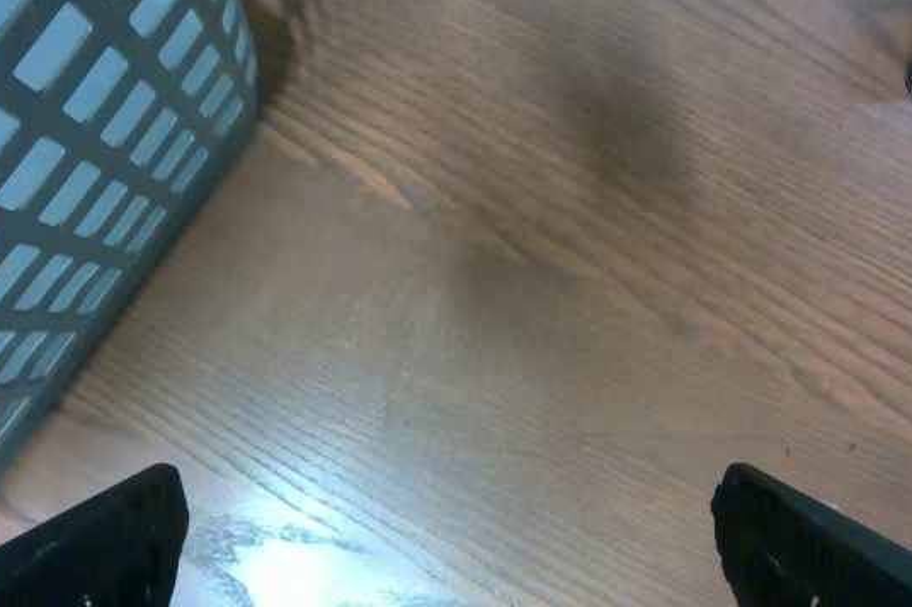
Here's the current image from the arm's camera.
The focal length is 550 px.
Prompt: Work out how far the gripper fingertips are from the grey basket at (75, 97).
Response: Close to 17.5 centimetres.

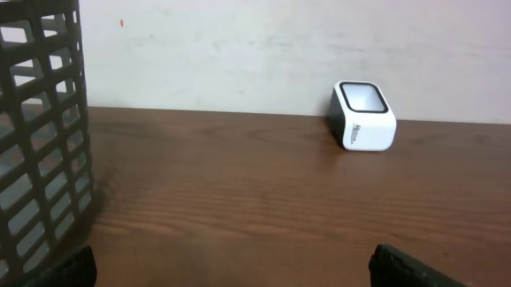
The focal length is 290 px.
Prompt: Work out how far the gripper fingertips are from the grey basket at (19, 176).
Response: Close to 16.9 centimetres.

